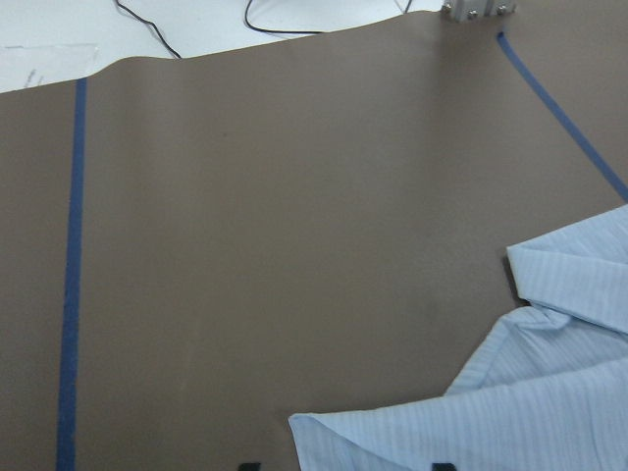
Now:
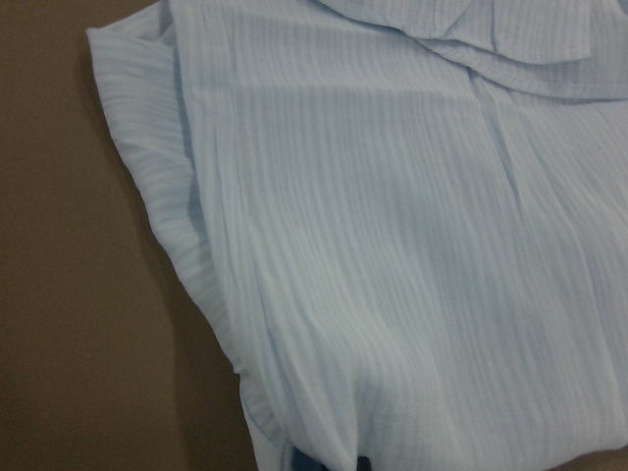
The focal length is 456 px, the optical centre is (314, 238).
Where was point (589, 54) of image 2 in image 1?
out of view
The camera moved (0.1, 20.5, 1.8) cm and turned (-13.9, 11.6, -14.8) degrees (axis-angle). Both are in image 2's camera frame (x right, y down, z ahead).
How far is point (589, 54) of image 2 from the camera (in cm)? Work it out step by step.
Same point in image 1: out of view, so can't triangulate
Depth ≈ 29.1 cm
